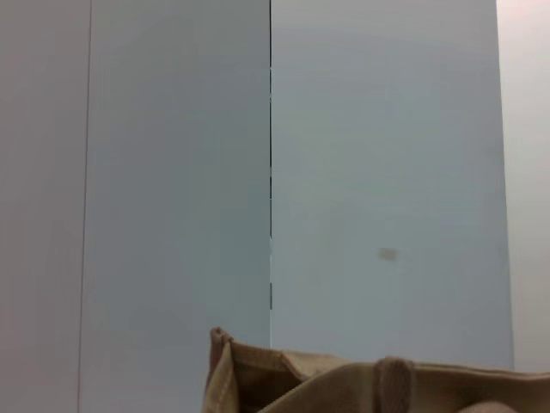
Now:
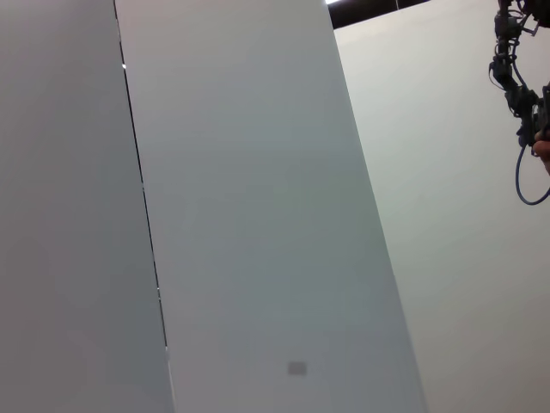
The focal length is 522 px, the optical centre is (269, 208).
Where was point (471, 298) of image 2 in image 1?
out of view
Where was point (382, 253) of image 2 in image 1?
[498, 161]
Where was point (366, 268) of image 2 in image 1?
[477, 173]
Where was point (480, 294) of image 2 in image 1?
out of view
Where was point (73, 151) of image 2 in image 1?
[215, 20]
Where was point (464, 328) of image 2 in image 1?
out of view
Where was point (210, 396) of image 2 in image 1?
[302, 260]
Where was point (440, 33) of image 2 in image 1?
out of view
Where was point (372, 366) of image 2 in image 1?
[463, 267]
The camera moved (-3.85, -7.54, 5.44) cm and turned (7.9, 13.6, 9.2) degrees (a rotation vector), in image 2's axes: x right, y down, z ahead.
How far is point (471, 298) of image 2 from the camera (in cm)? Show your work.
Same point in image 1: out of view, so can't triangulate
Depth by eye ≈ 250.5 cm
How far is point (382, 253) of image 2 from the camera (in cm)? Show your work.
Same point in image 1: (498, 161)
Lens distortion: small
Without the rotation = (498, 161) rotated by (-7.9, -13.6, -9.2) degrees = (357, 210)
Disparity in y = 210 - 253 = -43 px
Pixels from centre = 210 - 208 = 2 px
Depth = (focal length × move down - pixels from centre × move ahead) / disparity = (522 × (-7.54) - 2 × 5.44) / (-43) = (-3935.88 - 10.88) / (-43) = -3946.76 / (-43) = 91.8 cm
